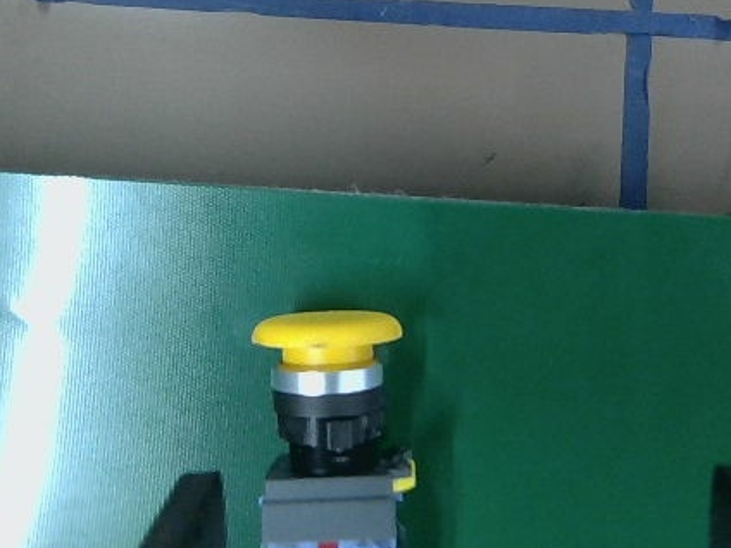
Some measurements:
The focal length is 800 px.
Could you tell me how far to the left or right the yellow button @ (330, 335) is from the fingers?
Answer:
In the left-right direction, the yellow button @ (330, 335) is displaced from the claw by 3.1 cm to the left.
What's the approach distance from the fingertips to the yellow button @ (330, 335)?
Answer:
Only counting the approach direction, the yellow button @ (330, 335) is forward of the fingertip plane by 5.1 cm.
To get the yellow button @ (330, 335) straight ahead of the gripper, up or down in its camera view?
Answer:
In the wrist camera image, pointing straight at the yellow button @ (330, 335) requires the gripper to move up.
